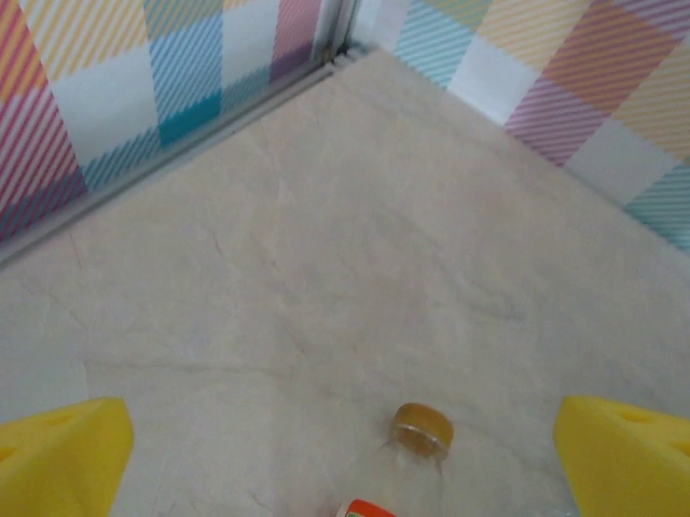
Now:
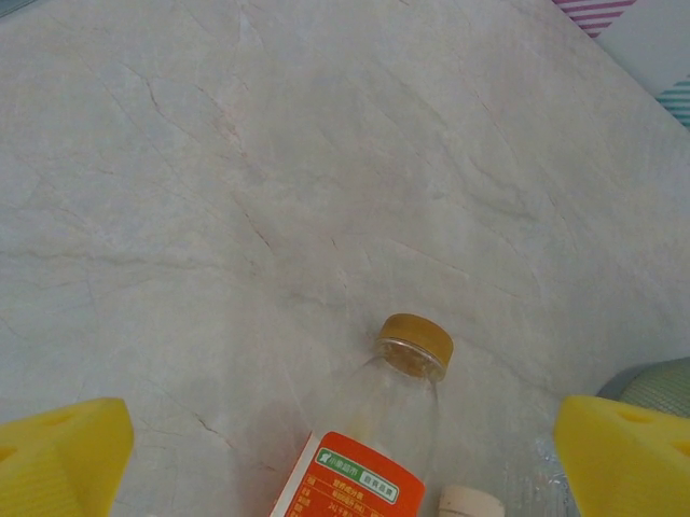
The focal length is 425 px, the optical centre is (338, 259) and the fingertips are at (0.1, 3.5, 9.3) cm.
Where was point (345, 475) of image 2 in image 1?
out of view
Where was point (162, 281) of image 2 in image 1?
[223, 383]
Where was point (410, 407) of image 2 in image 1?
[420, 482]
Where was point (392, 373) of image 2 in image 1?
[405, 453]
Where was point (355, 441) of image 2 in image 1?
[377, 506]
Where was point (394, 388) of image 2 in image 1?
[406, 465]
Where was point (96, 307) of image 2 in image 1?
[176, 405]
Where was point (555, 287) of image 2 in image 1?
[546, 377]
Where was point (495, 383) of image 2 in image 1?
[498, 464]
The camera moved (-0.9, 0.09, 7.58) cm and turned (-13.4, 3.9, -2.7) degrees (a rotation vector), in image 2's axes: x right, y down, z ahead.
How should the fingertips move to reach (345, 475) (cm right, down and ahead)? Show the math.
Same point in image 1: out of view, so can't triangulate
Depth by eye ≈ 17.1 cm
Right of the camera = (x − centre x) × depth ÷ focal length = (345 − 338) × 17.1 ÷ 425 = 0.3 cm
Down from the camera = (y − centre y) × depth ÷ focal length = (475 − 259) × 17.1 ÷ 425 = 8.7 cm
Offset = (right, down, depth) − fingertips = (0.3, 8.7, 17.1) − (0.1, 3.5, 9.3) = (0.2, 5.2, 7.8) cm
If I closed now, would that point be between the fingertips? no
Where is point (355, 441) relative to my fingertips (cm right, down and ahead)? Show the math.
Same point in image 1: (377, 506)
Lens distortion: small
Without the rotation = (377, 506) rotated by (13.4, -3.9, 2.7) degrees = (337, 387)
Disparity in y = 387 − 441 = -54 px
Pixels from centre = 387 − 259 = 128 px
Depth = (focal length × move down − pixels from centre × move ahead) ÷ disparity = (425 × 0.09 − 128 × 7.58) ÷ (-54) = (38.25 − 970.24) ÷ (-54) = -931.99 ÷ (-54) = 17.3 cm
Right of the camera = (x − centre x) × depth ÷ focal length = (355 − 338) × 17.3 ÷ 425 = 0.7 cm
Down from the camera = (y − centre y) × depth ÷ focal length = (441 − 259) × 17.3 ÷ 425 = 7.4 cm
Offset = (right, down, depth) − fingertips = (0.7, 7.4, 17.3) − (0.1, 3.5, 9.3) = (0.6, 3.9, 8.0) cm
If I closed now, would that point be between the fingertips? no
